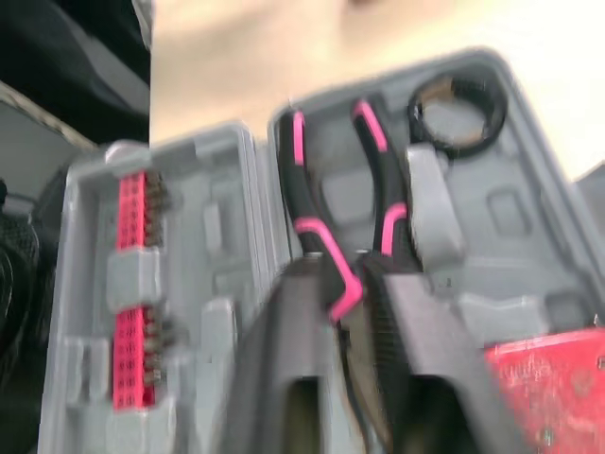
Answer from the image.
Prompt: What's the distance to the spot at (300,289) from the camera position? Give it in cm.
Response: Somewhere near 7.5 centimeters.

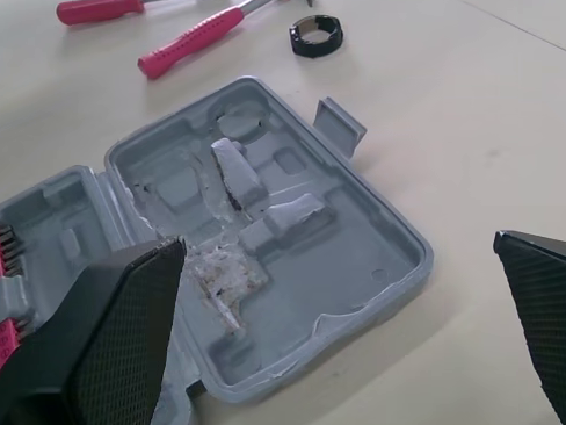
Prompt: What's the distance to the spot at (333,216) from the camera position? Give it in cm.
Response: Somewhere near 25.4 centimeters.

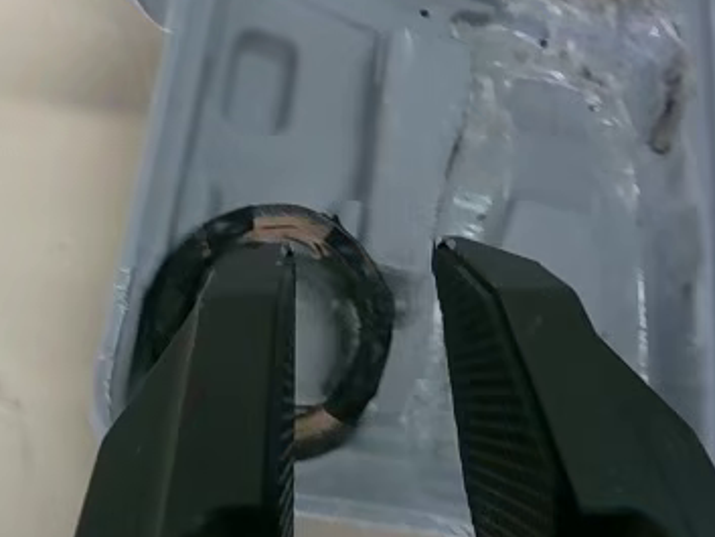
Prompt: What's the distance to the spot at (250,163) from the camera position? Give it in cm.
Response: Somewhere near 15.5 centimeters.

